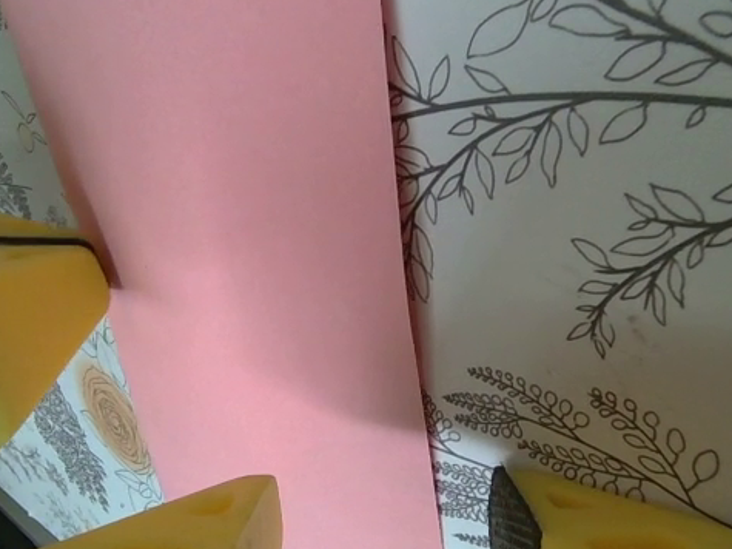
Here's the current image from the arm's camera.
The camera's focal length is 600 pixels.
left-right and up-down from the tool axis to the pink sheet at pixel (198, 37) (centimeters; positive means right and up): (-3, 6)
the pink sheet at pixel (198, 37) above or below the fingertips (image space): above
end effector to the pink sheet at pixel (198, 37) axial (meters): 0.04
